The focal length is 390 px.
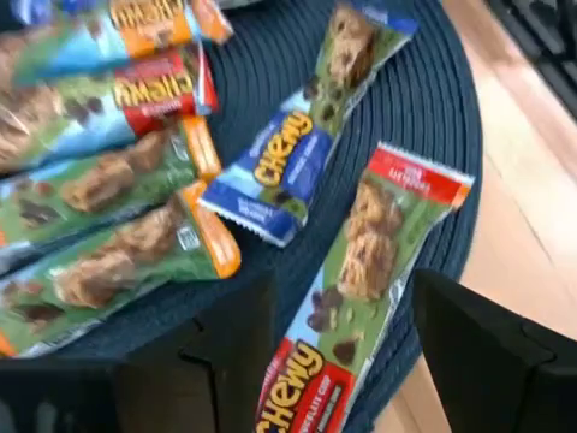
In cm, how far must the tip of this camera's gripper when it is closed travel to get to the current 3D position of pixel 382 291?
4.5

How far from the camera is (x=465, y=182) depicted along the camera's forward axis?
161mm

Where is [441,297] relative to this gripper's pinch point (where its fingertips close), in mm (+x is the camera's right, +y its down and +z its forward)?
(17, -3, -25)

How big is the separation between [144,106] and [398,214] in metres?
0.119

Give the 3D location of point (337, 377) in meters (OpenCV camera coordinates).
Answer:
(0.017, 0.057, 0.136)

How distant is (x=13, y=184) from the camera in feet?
0.514

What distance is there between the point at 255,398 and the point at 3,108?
0.554 feet

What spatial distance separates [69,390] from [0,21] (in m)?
0.241

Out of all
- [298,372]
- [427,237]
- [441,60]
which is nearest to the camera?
[298,372]

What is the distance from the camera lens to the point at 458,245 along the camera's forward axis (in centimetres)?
16.6

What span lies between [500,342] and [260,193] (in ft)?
0.364

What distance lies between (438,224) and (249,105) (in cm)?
10.6

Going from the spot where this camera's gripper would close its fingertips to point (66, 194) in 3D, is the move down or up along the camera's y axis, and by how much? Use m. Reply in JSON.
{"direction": "up", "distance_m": 0.029}

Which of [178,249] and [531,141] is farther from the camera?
[531,141]

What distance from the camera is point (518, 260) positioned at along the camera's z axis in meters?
0.165

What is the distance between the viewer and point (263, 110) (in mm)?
192

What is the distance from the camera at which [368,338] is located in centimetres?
14.2

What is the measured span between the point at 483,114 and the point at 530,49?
0.054 meters

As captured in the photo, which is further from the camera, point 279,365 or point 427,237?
point 427,237

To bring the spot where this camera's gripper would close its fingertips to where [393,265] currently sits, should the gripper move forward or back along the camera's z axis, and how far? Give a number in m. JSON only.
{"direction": "forward", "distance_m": 0.043}

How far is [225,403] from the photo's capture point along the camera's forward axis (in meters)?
0.064

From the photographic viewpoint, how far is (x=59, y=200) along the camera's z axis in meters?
0.155

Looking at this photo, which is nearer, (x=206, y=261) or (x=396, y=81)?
(x=206, y=261)

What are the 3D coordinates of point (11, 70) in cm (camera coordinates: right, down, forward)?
(-12.5, -6.6, 18.2)

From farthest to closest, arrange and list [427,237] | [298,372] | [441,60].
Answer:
[441,60] → [427,237] → [298,372]

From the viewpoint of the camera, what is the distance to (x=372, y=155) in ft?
0.595

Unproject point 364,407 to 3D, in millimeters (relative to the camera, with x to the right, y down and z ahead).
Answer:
(29, 71, 142)
